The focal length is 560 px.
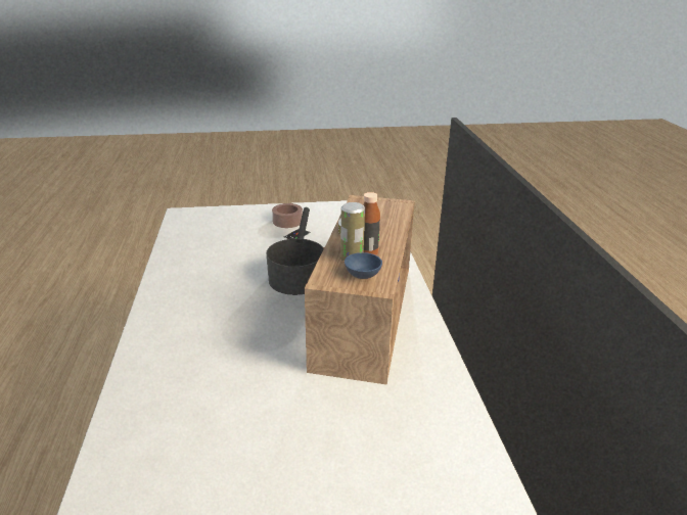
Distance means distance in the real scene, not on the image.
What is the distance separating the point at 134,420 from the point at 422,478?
602 mm

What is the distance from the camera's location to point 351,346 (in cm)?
123.4

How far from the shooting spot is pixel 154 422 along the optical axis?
115.4cm

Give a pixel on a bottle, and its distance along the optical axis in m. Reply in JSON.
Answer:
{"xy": [371, 224], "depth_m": 1.267}

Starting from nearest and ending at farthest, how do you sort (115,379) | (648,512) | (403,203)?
(648,512)
(115,379)
(403,203)

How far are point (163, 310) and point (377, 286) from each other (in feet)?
2.142

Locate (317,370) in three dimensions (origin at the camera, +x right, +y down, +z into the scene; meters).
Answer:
(-0.060, 0.261, 1.287)

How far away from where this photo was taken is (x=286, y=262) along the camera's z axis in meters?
1.707

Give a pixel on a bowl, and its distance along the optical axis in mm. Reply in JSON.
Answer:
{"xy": [363, 264], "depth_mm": 1255}

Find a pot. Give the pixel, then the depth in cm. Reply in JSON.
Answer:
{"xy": [292, 256], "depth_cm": 170.6}

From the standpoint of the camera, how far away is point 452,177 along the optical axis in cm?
209.4

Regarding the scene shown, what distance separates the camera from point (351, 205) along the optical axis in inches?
48.52

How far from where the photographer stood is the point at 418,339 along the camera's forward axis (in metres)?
1.412

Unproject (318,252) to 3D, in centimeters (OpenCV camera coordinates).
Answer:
(-7.5, -1.4, 166.6)

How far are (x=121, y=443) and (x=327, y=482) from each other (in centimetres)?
42.4

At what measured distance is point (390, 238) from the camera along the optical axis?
1389 millimetres

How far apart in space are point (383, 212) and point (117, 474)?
0.900 meters

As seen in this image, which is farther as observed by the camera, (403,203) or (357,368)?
(403,203)

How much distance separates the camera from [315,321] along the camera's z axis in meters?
1.219

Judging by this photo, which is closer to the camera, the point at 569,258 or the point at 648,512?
the point at 648,512
